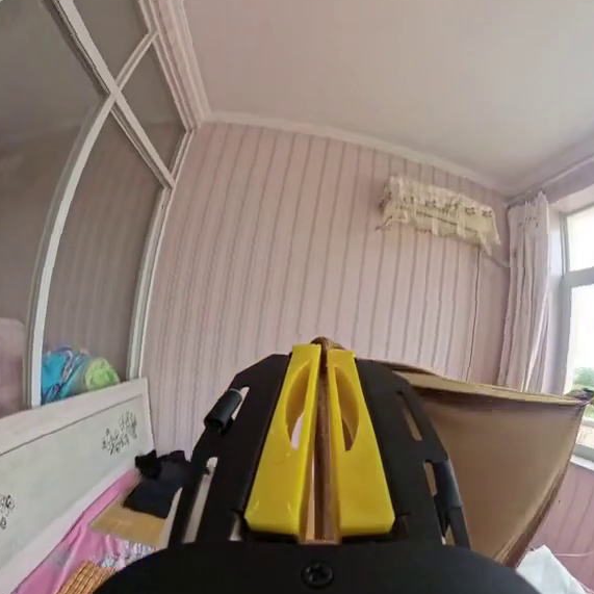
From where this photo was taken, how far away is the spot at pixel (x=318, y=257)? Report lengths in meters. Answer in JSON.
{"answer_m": 1.89}
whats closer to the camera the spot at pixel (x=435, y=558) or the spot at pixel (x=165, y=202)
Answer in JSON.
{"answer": "spot at pixel (x=435, y=558)"}
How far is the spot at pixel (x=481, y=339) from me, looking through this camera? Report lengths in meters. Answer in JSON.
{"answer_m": 1.96}
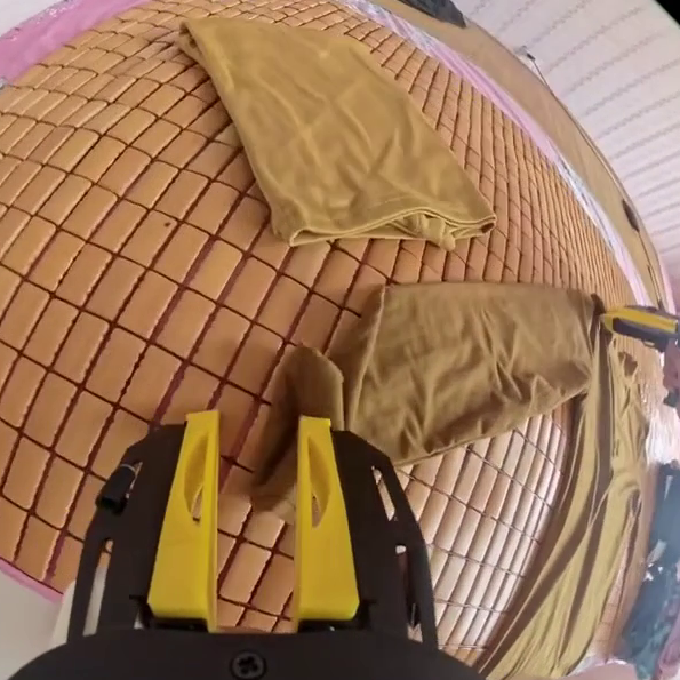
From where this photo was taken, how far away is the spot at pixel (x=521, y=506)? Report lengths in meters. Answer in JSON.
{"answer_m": 0.28}
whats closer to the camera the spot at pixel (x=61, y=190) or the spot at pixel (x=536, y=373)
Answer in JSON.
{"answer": "spot at pixel (x=61, y=190)"}
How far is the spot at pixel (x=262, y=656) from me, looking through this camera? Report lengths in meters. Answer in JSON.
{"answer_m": 0.03}
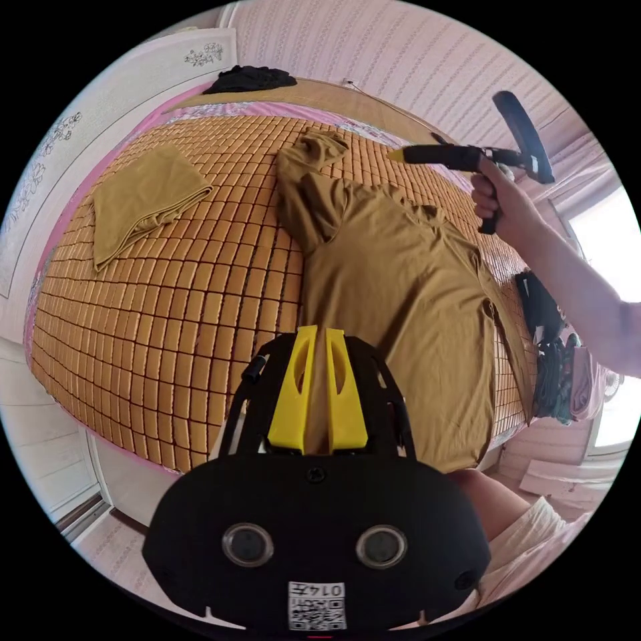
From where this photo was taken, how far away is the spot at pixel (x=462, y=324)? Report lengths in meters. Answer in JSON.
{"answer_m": 0.33}
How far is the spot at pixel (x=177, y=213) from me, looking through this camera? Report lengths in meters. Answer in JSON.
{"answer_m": 0.23}
